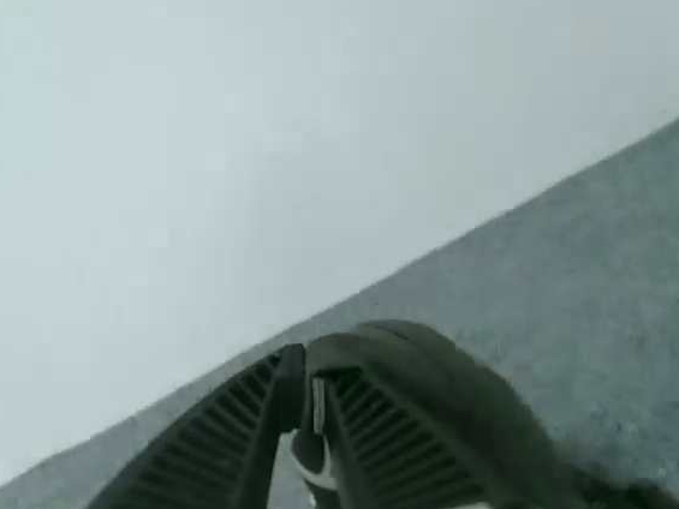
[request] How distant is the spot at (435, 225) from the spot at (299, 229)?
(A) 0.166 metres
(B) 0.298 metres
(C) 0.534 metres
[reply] A
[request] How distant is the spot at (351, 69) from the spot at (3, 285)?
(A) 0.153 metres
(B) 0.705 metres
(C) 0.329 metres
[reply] C
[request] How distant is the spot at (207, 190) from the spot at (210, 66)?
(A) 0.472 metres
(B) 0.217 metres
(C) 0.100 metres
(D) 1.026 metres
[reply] C
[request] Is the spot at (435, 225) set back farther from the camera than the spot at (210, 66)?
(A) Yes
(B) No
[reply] A
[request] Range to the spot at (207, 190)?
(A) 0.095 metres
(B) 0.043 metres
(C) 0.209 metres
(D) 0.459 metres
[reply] D
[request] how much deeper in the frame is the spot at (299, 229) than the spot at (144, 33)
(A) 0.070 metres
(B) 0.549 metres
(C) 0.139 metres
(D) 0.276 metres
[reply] C
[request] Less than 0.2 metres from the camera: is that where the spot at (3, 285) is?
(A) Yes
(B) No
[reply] B
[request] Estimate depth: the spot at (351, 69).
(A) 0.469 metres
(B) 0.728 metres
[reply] A
